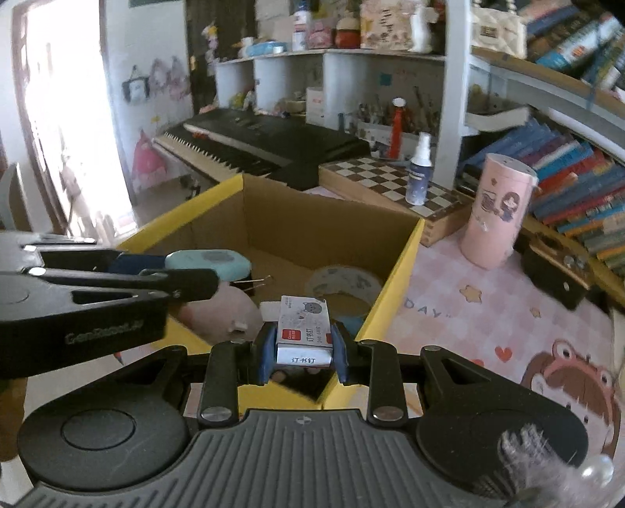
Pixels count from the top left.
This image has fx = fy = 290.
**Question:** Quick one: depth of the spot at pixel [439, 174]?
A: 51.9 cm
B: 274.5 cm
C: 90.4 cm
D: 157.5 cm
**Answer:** A: 51.9 cm

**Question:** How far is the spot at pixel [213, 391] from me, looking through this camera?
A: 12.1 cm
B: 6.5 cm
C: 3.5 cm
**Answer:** B: 6.5 cm

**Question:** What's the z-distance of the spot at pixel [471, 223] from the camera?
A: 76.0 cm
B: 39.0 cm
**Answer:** B: 39.0 cm

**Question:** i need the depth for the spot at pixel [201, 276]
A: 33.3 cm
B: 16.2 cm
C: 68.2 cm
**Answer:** B: 16.2 cm

